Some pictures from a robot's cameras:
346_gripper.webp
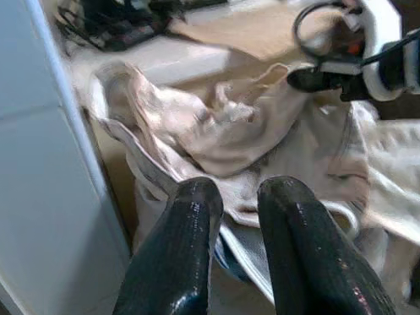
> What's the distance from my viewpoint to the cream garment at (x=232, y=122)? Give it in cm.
46.0
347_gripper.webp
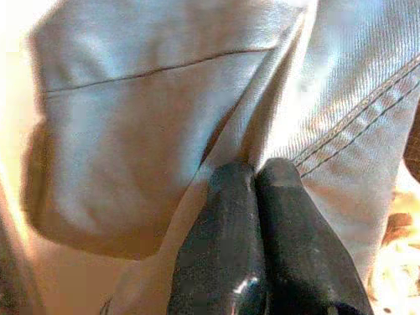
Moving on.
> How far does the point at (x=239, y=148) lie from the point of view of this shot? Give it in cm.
9.8
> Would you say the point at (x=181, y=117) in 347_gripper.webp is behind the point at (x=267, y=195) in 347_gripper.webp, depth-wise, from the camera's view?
Yes.
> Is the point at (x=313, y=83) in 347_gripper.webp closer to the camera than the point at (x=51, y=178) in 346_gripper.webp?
Yes.
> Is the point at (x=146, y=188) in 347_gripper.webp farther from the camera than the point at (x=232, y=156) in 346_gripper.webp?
No.
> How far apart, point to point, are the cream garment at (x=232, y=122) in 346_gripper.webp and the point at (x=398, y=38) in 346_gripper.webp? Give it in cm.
21.0
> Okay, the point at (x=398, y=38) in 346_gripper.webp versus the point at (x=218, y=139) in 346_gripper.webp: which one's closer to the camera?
point at (x=398, y=38) in 346_gripper.webp
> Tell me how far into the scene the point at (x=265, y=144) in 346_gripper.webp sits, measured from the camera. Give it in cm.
44.3
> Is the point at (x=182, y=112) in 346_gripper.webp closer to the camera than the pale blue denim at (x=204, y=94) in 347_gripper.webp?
No.
